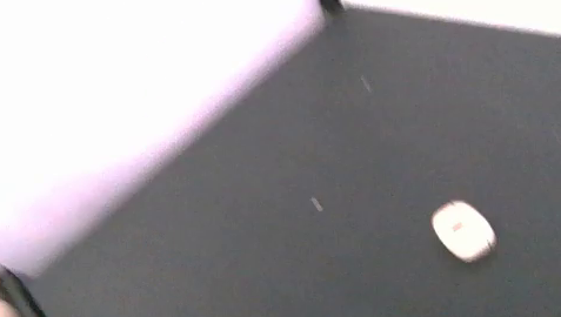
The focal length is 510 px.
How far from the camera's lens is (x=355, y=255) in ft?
1.783

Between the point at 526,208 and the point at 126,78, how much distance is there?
1.854 ft

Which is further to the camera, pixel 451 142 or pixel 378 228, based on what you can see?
pixel 451 142

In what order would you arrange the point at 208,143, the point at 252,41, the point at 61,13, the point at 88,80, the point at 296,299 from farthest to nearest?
the point at 252,41 > the point at 208,143 > the point at 88,80 > the point at 61,13 > the point at 296,299

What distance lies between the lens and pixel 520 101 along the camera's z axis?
625 millimetres

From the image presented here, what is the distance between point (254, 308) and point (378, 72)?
1.331 ft

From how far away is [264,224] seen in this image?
2.035 feet

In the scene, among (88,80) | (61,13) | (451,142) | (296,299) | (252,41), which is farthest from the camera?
(252,41)

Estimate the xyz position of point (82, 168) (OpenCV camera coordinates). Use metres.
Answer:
(-0.296, 0.015, 0.762)

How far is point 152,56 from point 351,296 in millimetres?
476

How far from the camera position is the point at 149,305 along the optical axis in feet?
1.930

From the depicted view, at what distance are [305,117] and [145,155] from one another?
268 mm

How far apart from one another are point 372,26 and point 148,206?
47.2 cm

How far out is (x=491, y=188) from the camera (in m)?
0.547

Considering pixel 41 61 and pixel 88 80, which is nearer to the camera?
pixel 41 61

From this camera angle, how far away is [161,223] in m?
0.685

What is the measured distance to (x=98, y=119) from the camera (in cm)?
75.2

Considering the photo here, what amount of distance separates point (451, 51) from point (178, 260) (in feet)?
1.592

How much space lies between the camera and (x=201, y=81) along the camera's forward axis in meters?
0.847

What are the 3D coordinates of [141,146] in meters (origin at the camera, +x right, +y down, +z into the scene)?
(-0.221, -0.020, 0.814)

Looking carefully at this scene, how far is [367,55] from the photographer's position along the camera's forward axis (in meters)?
0.806

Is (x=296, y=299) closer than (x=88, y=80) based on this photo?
Yes

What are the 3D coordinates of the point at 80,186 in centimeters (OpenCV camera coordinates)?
(-30.1, 4.2, 76.7)
